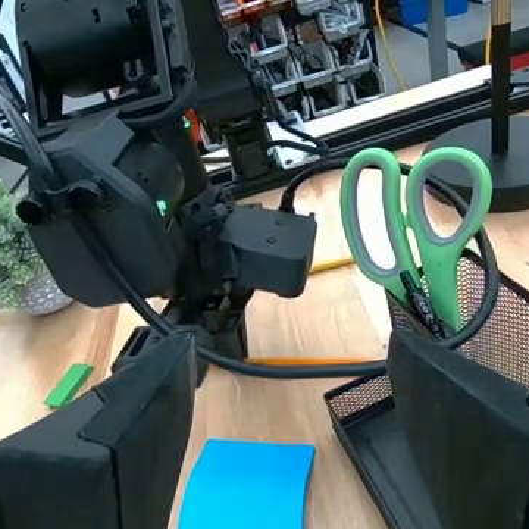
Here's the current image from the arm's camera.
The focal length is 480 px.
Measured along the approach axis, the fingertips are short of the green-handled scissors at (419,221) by 13.6 centimeters.
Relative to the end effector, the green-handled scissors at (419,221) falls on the right.
